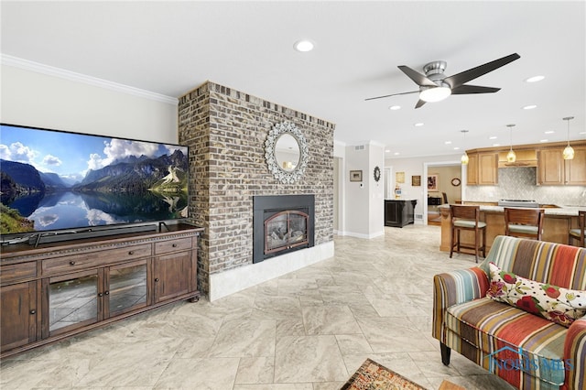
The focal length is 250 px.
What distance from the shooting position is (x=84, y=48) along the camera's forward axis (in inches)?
83.6

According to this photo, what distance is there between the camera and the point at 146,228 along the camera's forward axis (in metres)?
2.71

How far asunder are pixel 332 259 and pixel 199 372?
9.96ft

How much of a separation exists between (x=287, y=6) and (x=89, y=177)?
7.43 ft

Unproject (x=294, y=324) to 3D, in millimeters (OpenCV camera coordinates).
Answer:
(13, 1241, 2391)

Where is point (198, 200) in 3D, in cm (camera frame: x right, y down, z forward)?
(-114, 6, 301)

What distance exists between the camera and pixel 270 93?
3180mm

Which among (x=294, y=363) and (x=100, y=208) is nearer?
(x=294, y=363)

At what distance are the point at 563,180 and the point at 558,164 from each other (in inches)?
16.7

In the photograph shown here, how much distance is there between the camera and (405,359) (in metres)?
1.89

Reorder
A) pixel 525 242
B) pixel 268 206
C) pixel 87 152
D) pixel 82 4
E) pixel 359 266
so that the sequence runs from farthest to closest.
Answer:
pixel 359 266
pixel 268 206
pixel 87 152
pixel 525 242
pixel 82 4

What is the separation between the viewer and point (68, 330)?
204 centimetres

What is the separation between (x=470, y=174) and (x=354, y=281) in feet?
20.0

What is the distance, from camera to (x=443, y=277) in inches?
70.1

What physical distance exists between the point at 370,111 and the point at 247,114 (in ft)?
6.22

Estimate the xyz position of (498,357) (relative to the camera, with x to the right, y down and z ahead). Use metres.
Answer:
(1.17, 0.92, 1.42)

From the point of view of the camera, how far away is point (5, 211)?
196cm

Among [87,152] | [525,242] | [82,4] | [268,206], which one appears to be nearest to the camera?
[82,4]

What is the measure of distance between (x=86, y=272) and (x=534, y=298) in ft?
11.0

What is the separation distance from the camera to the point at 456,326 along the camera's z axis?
1662 mm

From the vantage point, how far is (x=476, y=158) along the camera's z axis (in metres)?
7.23

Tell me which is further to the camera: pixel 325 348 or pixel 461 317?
pixel 325 348

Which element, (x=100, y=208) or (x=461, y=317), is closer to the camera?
(x=461, y=317)
